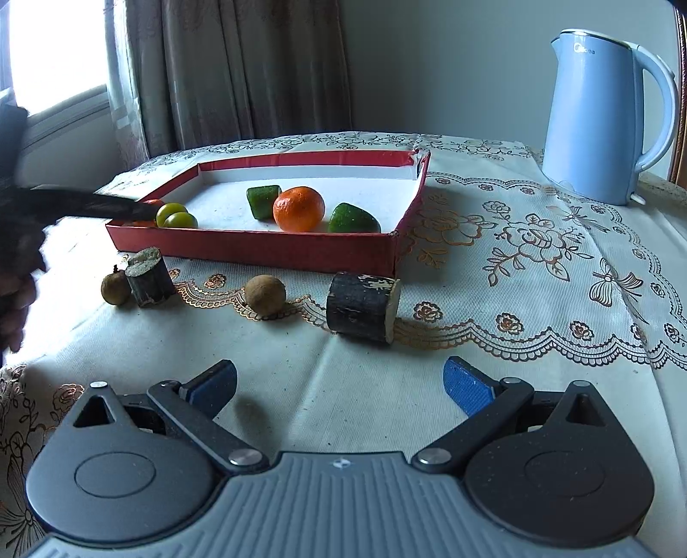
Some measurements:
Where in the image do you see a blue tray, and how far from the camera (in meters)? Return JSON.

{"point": null, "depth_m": null}

Relative to the red-rimmed tray @ 258,251, how far back does the spot at 304,97 sit (meters)? Return JSON.

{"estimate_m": 0.874}

